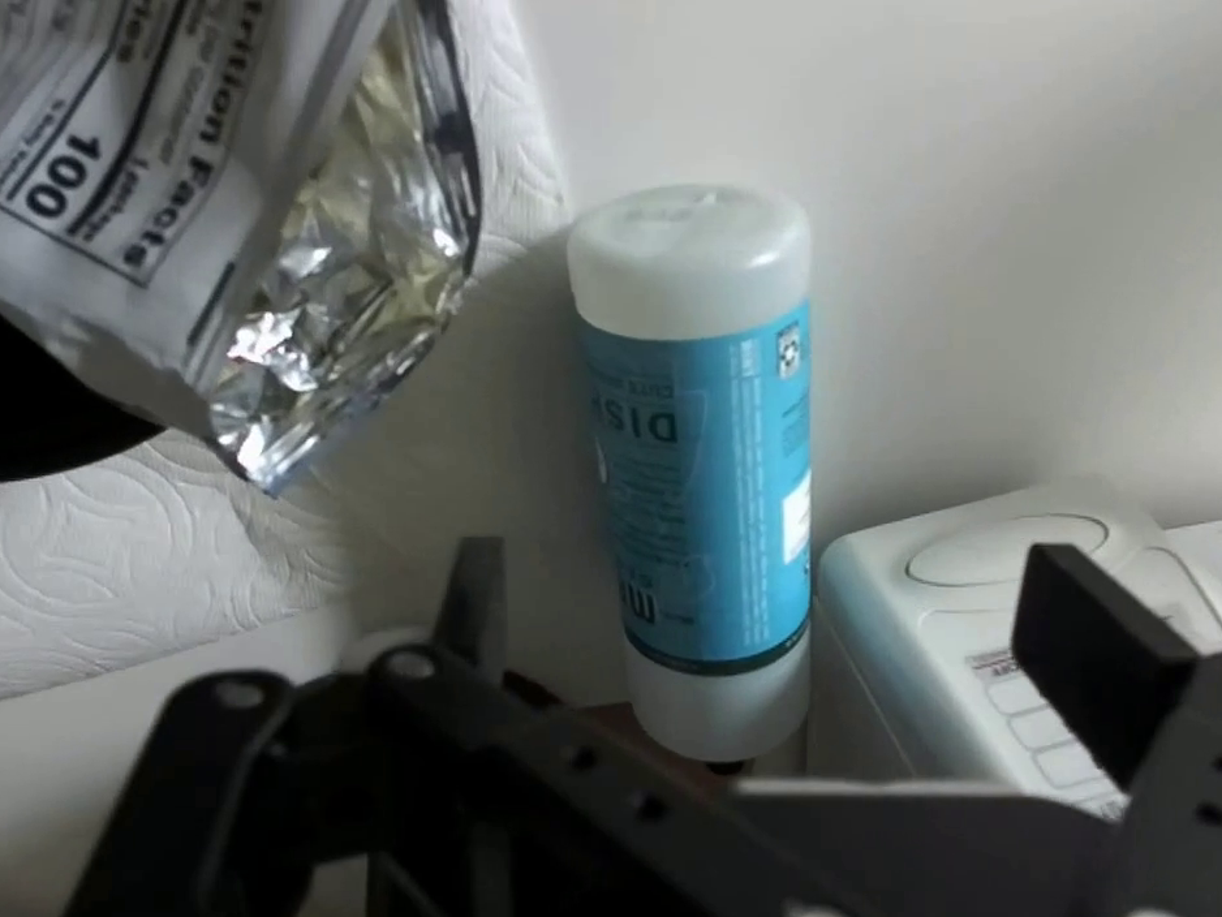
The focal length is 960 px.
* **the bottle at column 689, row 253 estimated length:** 17.9 centimeters
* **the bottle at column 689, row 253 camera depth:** 22.9 centimeters
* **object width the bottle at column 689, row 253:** 5.9 centimeters
